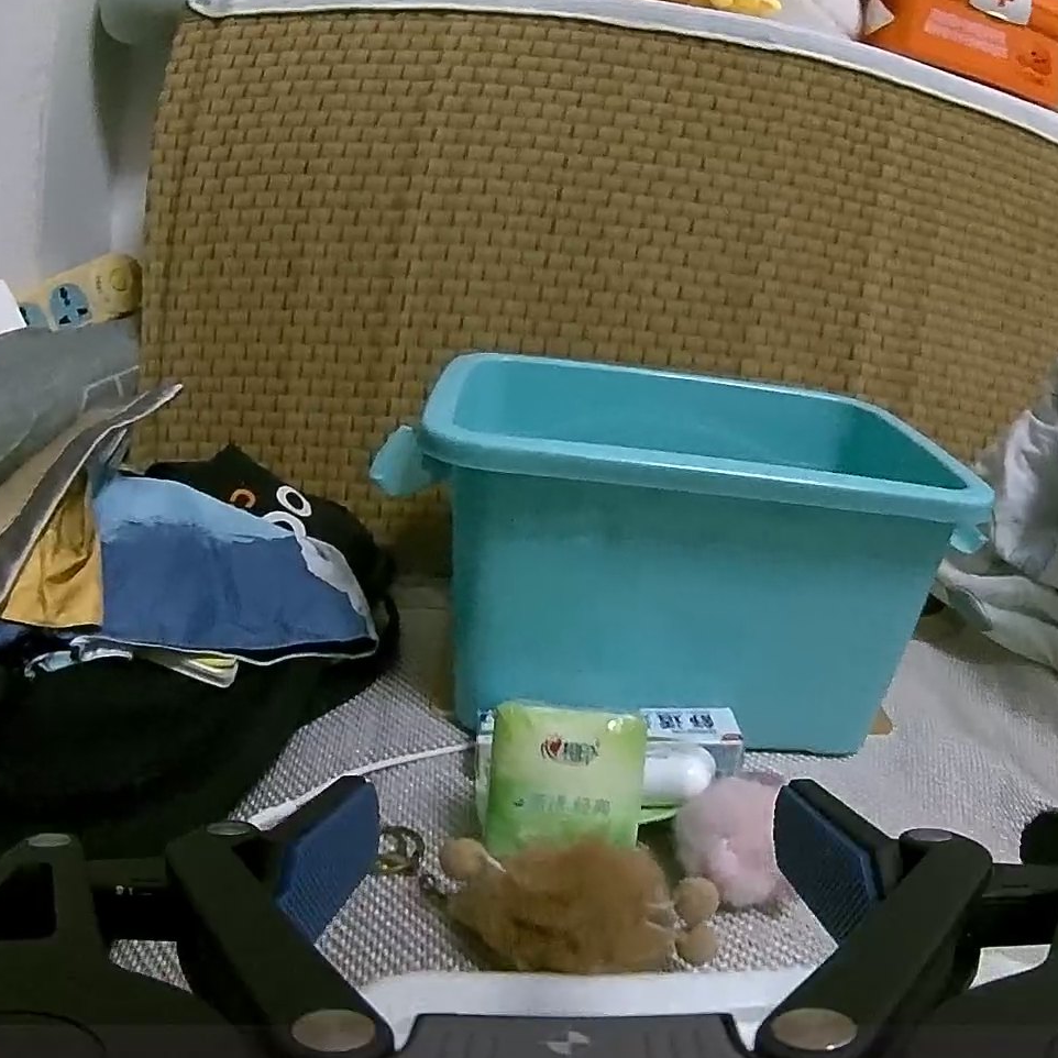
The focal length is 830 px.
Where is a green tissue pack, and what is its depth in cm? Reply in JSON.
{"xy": [564, 770], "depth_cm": 28.4}
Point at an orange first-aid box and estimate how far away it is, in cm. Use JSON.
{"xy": [968, 15], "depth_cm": 51.5}
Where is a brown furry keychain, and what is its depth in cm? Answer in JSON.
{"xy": [588, 904], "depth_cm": 24.7}
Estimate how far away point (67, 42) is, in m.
0.468
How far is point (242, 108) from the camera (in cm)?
47.5
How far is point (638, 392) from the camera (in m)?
0.474
